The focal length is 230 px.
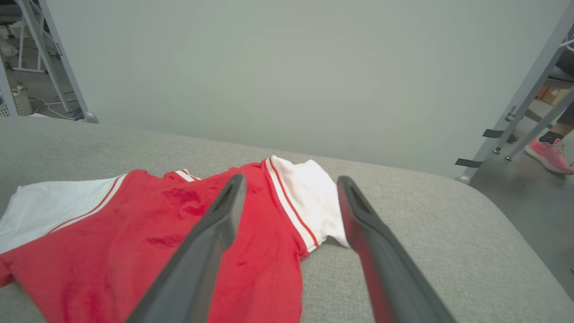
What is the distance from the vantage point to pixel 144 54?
0.587m

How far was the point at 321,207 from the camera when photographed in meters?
0.288

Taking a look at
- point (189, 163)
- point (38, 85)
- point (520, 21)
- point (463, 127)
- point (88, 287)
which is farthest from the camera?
point (38, 85)

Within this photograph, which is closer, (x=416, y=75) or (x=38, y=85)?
(x=416, y=75)

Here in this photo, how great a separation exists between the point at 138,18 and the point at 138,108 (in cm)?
25.9

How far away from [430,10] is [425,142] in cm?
30.5

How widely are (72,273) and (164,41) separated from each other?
1.837 ft

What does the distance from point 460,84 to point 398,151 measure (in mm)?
207

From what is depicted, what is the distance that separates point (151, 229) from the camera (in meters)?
0.219

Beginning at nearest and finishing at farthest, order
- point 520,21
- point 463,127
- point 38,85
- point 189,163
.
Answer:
point 189,163
point 520,21
point 463,127
point 38,85

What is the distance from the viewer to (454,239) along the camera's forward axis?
296 millimetres

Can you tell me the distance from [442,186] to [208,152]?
0.415 m

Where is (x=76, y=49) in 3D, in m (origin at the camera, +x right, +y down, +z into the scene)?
(-0.597, -0.319, 0.609)

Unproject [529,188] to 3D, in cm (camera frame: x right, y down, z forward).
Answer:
(131.8, 14.6, 121.3)

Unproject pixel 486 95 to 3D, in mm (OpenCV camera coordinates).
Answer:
(451, -148, 510)

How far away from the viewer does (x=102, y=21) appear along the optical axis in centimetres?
55.2

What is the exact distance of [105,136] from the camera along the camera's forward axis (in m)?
0.413

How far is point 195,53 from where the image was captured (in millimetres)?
563

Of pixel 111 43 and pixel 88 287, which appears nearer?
pixel 88 287

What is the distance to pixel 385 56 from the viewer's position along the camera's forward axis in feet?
1.633

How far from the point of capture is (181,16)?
0.516m

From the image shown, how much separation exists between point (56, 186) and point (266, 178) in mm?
279

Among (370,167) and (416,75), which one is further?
(416,75)
